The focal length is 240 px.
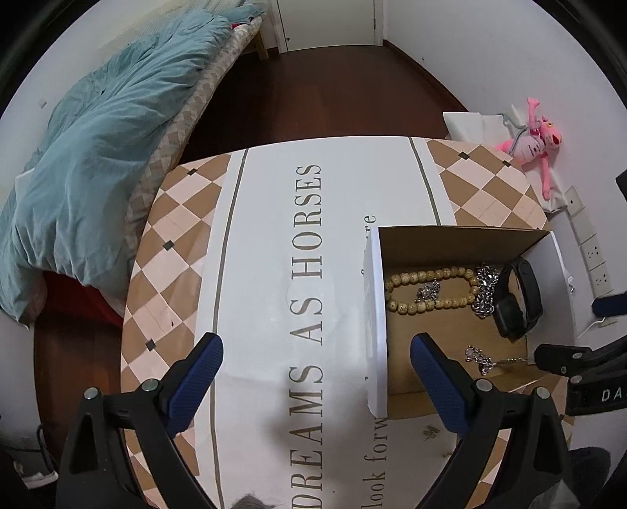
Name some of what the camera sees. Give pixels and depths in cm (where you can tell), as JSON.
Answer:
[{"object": "pink plush toy", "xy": [528, 145]}, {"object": "black wristband", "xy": [517, 304], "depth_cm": 17.4}, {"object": "thin silver bracelet", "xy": [484, 358]}, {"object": "checked cloth", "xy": [168, 242], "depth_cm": 25.6}, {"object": "silver chain", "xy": [486, 289]}, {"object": "teal duvet", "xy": [98, 137]}]

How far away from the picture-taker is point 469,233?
154 millimetres

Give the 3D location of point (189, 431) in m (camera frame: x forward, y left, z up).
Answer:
(0.173, 0.125, -0.165)

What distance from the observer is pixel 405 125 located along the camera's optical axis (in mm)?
939

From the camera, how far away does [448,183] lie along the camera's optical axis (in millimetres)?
247

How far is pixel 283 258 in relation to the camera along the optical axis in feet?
0.760

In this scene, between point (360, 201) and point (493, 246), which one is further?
point (360, 201)

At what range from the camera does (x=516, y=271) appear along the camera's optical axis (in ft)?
0.481

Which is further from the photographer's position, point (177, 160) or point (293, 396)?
point (177, 160)

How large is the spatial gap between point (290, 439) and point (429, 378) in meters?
0.147

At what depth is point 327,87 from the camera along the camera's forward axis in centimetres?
112.0

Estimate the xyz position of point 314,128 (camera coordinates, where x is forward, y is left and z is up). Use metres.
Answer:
(0.965, 0.001, 0.625)

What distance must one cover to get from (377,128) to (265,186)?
91.7 cm

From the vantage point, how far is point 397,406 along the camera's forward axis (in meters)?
0.132

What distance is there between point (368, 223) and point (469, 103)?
3.924 ft

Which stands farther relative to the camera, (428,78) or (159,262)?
(428,78)

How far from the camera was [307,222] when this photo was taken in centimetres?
24.4

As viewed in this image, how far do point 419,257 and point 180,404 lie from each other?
0.638 ft
